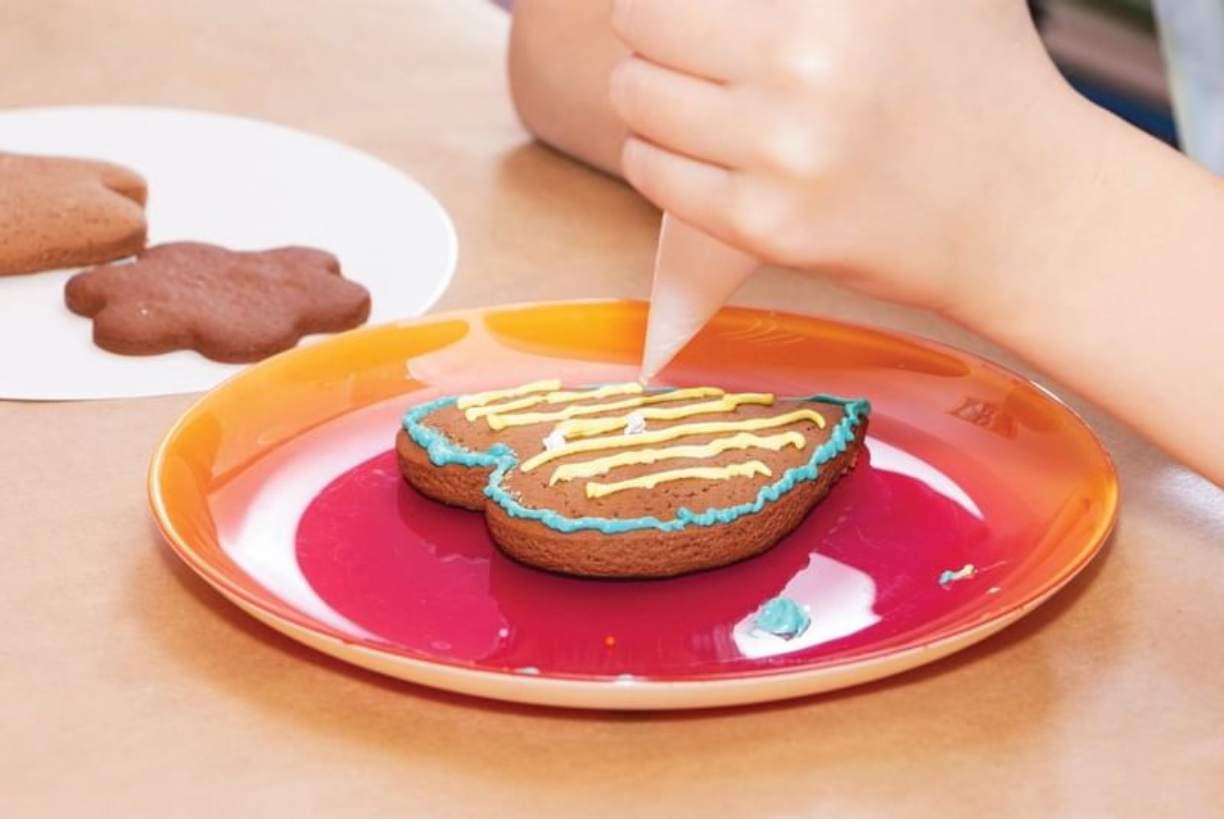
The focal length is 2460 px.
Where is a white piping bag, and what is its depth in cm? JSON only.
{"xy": [687, 290], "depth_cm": 51.8}
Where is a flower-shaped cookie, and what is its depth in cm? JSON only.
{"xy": [218, 300], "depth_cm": 63.1}
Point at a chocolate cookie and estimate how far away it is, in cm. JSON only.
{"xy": [631, 469], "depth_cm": 51.9}
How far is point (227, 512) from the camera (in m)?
0.52
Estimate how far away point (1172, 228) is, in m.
0.53
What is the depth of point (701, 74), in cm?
48.9
